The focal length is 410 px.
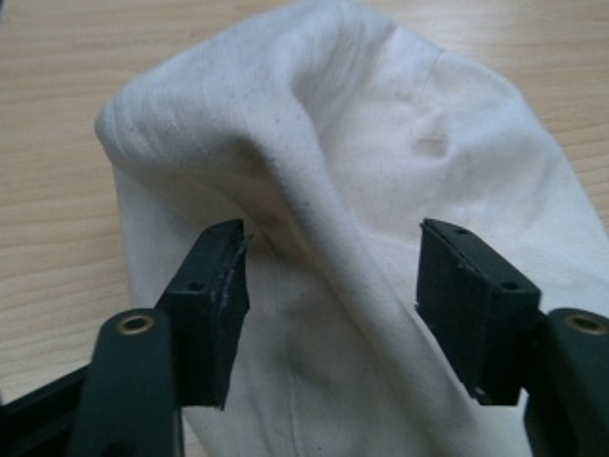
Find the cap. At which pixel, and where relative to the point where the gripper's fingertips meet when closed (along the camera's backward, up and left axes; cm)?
(343, 143), offset (-10.1, 4.5, -1.4)

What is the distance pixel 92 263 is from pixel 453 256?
0.167m

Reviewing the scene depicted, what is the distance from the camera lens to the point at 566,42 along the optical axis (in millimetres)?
305

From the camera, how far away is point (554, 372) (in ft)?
0.206

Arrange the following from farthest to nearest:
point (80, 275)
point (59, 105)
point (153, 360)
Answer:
point (59, 105), point (80, 275), point (153, 360)

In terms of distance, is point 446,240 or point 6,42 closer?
point 446,240

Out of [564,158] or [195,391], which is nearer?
[195,391]

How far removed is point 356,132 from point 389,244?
0.062 m

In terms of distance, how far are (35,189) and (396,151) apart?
0.618ft

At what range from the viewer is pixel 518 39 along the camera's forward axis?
0.998 ft

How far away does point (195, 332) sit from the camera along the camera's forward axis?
73mm

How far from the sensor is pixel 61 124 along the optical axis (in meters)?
0.233

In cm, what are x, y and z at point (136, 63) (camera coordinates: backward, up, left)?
(-26.4, 10.7, 11.0)

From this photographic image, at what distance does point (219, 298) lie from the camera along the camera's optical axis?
0.077 m

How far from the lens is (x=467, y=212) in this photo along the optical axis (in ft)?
0.684

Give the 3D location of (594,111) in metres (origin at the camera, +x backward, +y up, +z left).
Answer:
(-0.269, 0.075, -0.185)

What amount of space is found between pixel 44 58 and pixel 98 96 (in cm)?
5.4

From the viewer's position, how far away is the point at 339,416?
15.5 cm
